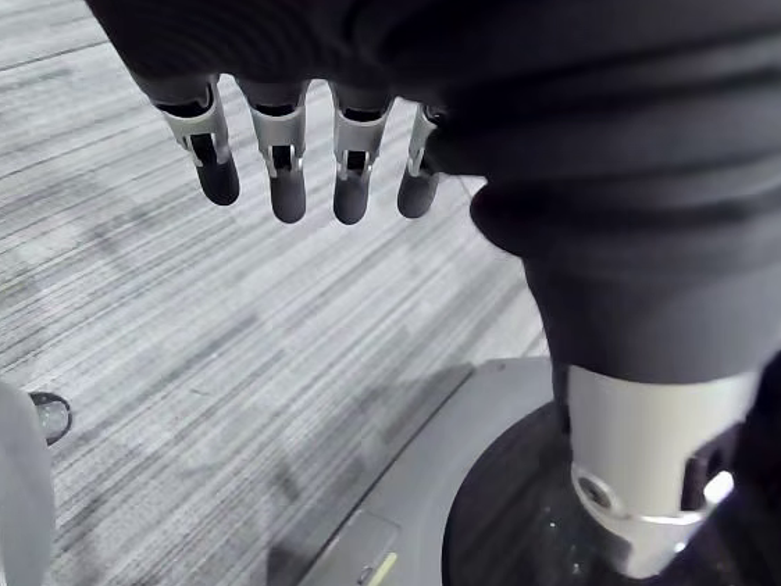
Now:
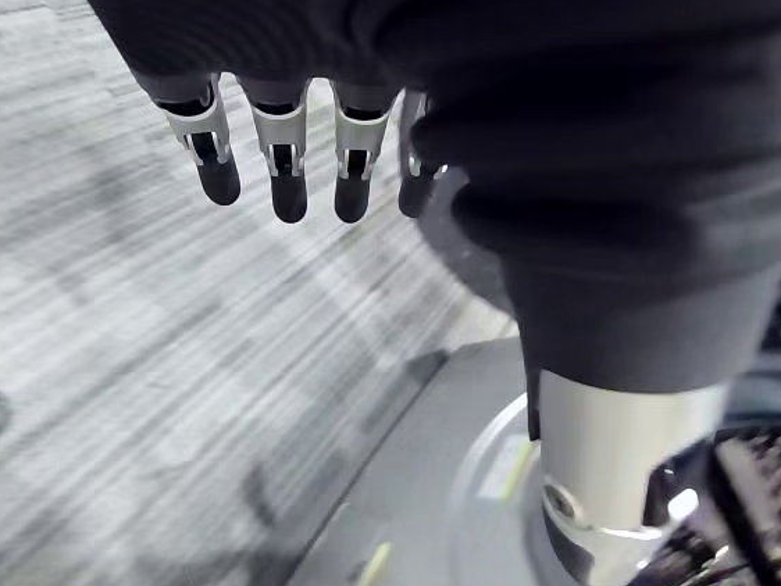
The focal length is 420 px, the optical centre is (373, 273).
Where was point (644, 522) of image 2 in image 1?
on the gripper
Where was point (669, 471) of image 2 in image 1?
on the gripper
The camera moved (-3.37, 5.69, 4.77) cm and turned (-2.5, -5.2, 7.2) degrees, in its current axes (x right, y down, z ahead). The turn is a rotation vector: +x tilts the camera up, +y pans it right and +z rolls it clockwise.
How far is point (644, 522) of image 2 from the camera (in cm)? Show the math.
Match in image 1: it moves with the camera, so can't triangulate
Estimated depth ≈ 10.2 cm
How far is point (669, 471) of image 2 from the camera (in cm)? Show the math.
Match in image 1: it moves with the camera, so can't triangulate
Estimated depth ≈ 9.0 cm
